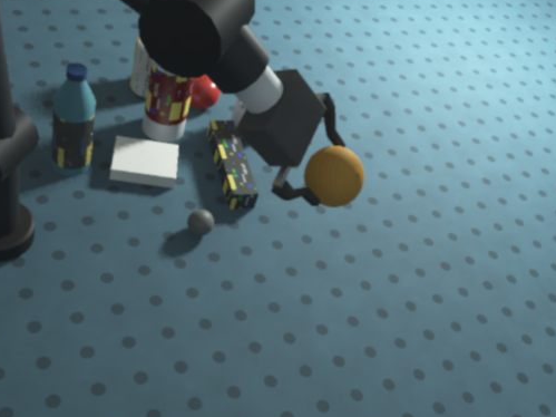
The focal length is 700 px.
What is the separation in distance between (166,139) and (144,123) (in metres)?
0.05

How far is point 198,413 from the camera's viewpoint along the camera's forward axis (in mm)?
941

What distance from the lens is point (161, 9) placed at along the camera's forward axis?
575 millimetres

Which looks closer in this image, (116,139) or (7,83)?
(7,83)

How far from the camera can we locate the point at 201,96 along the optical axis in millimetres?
1325

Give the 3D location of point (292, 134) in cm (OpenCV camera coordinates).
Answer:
(1.4, -7.3, 68.9)

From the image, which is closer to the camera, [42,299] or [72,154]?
[42,299]

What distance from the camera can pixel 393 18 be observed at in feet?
5.94

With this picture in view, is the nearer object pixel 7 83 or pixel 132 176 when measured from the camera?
pixel 7 83

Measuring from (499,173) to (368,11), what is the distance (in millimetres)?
594

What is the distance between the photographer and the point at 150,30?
0.59 m

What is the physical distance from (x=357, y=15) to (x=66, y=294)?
110.1 centimetres

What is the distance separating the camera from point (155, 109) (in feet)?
4.03

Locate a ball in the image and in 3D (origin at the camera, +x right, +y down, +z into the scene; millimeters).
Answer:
(201, 222), at (-122, 22, 1118)

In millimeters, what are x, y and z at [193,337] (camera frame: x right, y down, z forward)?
(-121, 185, 1017)

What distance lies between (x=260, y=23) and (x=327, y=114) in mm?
932

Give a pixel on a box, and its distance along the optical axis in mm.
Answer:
[144,162], 1196 mm

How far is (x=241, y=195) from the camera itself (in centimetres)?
118.6

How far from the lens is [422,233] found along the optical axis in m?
1.28

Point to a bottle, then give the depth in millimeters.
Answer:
(72, 123), 1086 millimeters
